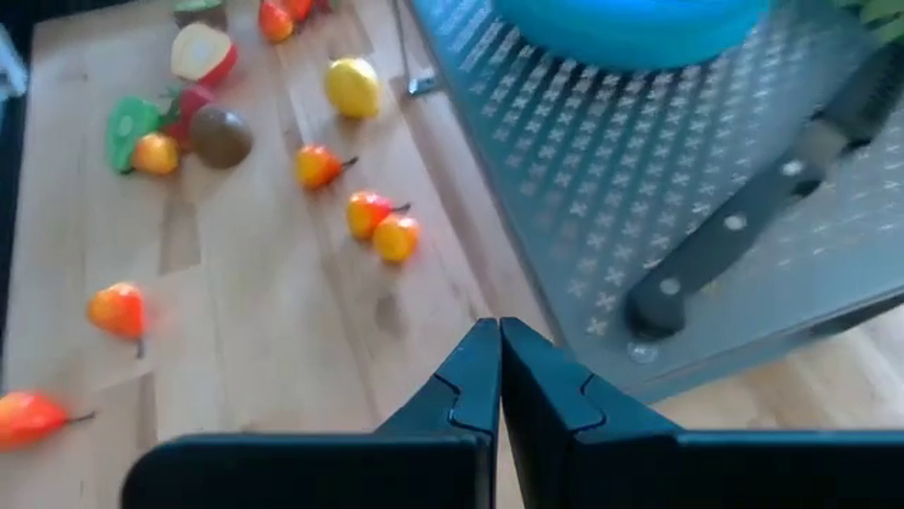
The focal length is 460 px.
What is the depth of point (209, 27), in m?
0.411
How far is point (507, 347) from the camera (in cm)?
8.7
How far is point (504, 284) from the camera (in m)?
0.323
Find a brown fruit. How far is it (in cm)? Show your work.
Location: (221, 136)
Edges: (199, 156), (239, 116)
Size in pixels = √((239 - 199)² + (156 - 116)²) = 57 px
Real size ≈ 4.5 cm
Depth = focal length · real size / size in pixels = 460 · 4.5 / 57 = 36.3 cm
